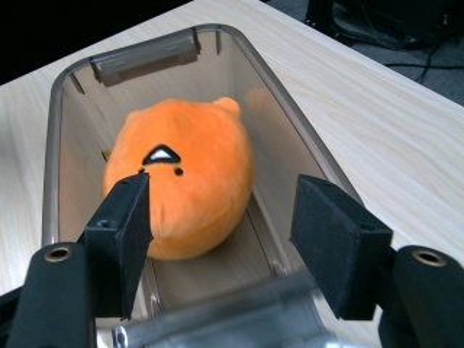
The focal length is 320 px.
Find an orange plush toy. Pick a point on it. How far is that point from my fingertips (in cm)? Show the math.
Where the fingertips would meet: at (216, 192), depth ~ 11.2 cm
Orange plush toy: at (183, 142), depth ~ 22.5 cm
Forward = object depth - fingertip depth = 22.5 - 11.2 = 11.3 cm
Right of the fingertips ~ -1.4 cm
Down from the fingertips ~ -2.9 cm
Distance = sqrt(forward**2 + right**2 + down**2) = sqrt(11.3**2 + (-1.4)**2 + (-2.9)**2) = 11.7 cm
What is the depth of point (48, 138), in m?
0.22
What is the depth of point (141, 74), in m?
0.29
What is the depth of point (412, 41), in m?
1.42
